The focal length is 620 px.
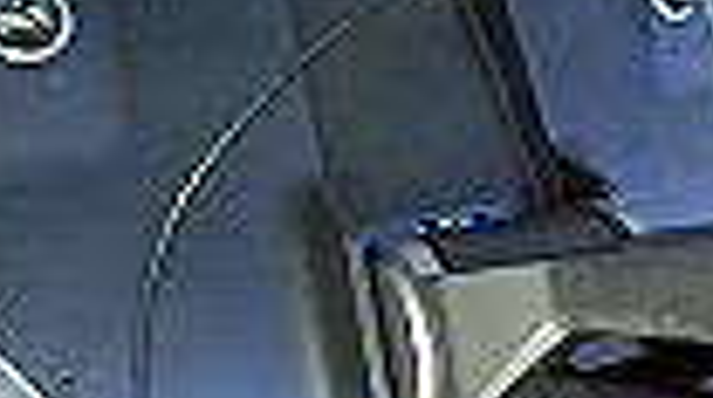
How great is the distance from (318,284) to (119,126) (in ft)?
0.548

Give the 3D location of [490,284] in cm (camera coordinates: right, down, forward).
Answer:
(6.7, 4.3, 30.1)

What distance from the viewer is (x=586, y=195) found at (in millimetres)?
494

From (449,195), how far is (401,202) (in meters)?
0.041

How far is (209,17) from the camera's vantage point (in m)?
0.452

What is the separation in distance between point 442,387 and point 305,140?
200mm

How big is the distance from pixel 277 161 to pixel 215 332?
125mm

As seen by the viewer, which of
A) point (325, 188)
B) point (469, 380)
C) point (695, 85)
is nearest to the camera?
point (469, 380)

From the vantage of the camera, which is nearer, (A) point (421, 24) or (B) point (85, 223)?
(B) point (85, 223)

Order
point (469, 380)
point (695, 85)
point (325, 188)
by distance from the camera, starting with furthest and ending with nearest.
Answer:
point (695, 85) → point (325, 188) → point (469, 380)

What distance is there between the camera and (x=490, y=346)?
30.9 cm

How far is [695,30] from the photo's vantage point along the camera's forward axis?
57.9 cm

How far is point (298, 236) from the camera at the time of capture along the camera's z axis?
421 millimetres

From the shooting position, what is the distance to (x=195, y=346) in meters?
0.386

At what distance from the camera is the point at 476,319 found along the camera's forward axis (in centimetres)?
31.4

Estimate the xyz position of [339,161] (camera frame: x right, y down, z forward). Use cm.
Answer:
(-1.3, -2.8, 47.5)

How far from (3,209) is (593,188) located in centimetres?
42.3

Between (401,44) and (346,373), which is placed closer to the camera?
(346,373)

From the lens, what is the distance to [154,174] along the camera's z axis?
1.346 feet

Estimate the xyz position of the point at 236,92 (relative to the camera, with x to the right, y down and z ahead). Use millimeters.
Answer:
(-84, -74, 442)

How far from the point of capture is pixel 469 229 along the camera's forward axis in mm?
373

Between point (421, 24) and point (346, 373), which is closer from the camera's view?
point (346, 373)

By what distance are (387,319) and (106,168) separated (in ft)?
0.673
